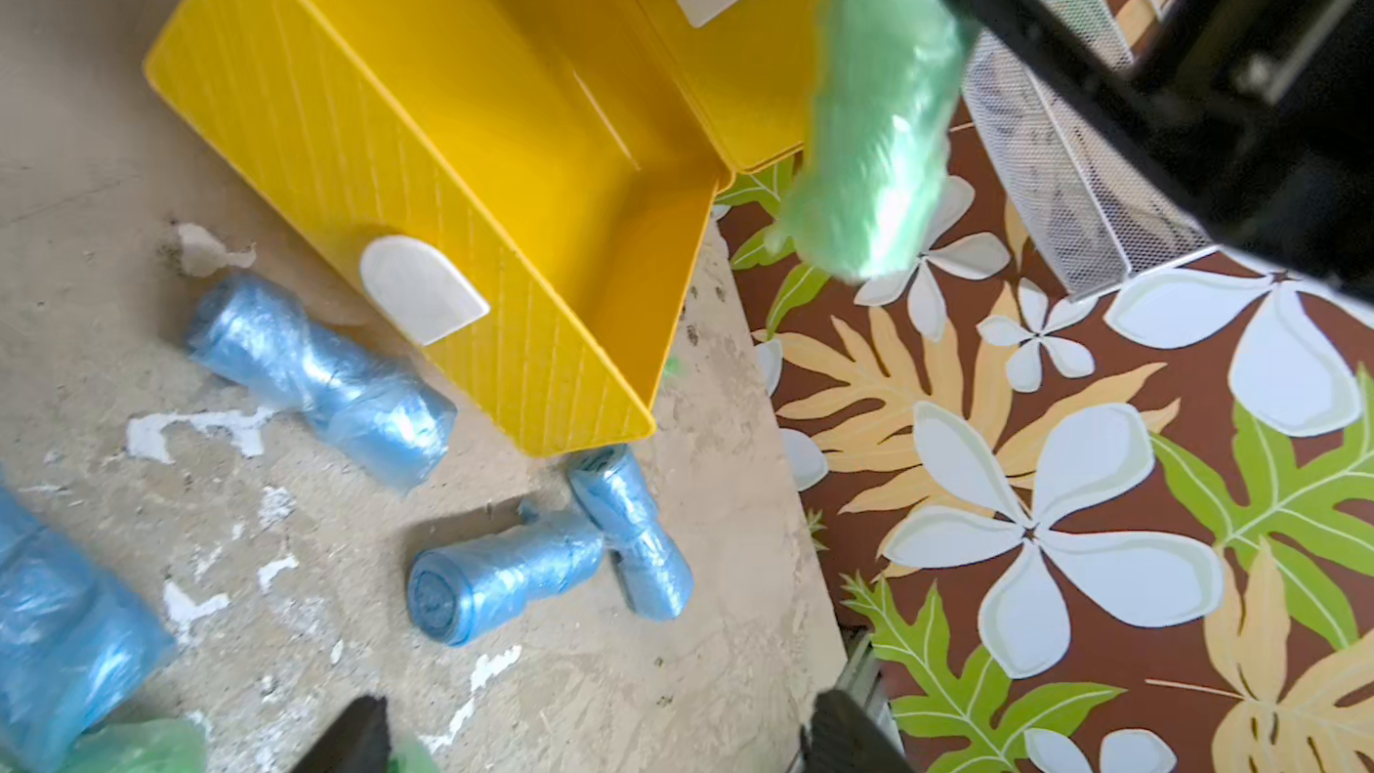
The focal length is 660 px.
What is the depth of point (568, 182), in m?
0.342
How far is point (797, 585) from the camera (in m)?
0.620
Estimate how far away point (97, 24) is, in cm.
25.2
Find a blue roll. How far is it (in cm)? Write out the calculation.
Pixel: (358, 396)
Endpoints: (300, 413), (348, 338)
Apparent size = sqrt((348 - 300)**2 + (413 - 338)**2) = 89 px
True size ~ 3.2 cm
Depth = focal length * true size / apparent size = 660 * 3.2 / 89 = 23.7 cm
